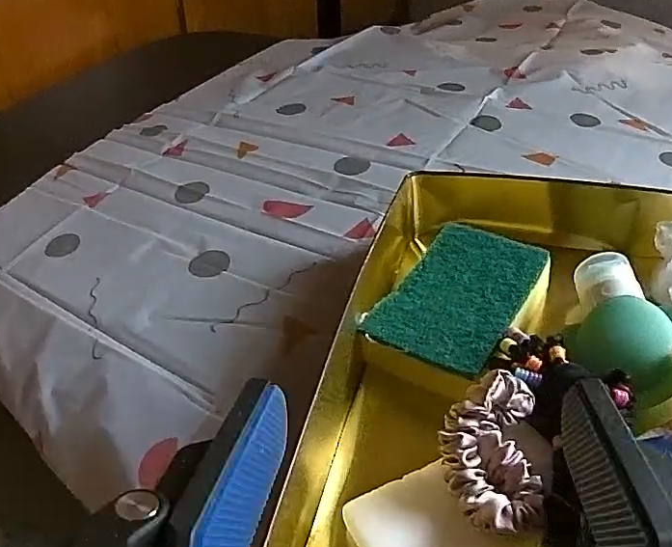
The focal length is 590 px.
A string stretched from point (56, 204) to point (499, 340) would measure 0.397 metres.
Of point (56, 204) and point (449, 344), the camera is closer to point (449, 344).
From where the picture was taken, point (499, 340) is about 0.282 metres away.
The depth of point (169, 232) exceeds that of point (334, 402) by 0.167 metres.
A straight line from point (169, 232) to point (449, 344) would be 0.243 metres long.
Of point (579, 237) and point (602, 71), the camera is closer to point (579, 237).
